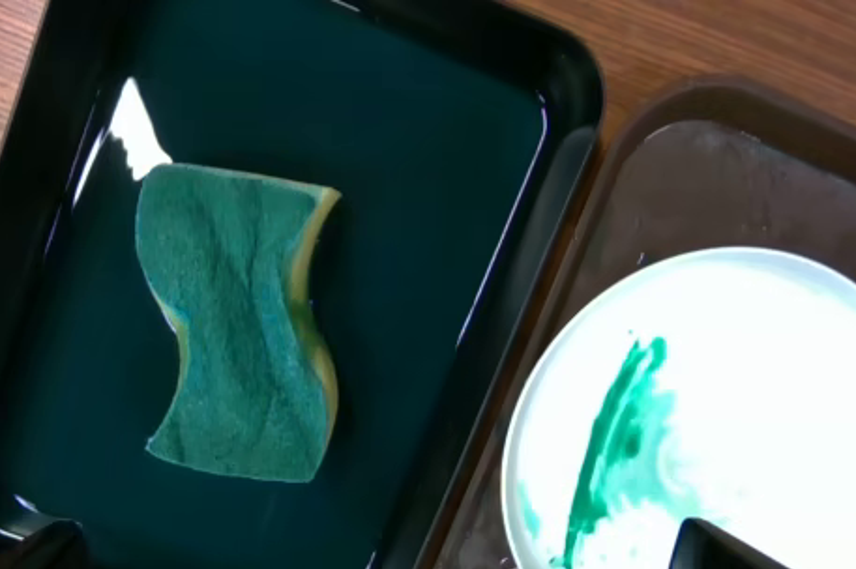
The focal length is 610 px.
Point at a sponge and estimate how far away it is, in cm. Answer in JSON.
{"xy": [229, 223], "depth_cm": 21.6}
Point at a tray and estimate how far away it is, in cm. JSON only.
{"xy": [358, 96], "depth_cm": 24.3}
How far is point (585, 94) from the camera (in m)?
0.221
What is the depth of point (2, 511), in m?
0.255
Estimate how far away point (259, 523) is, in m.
0.262
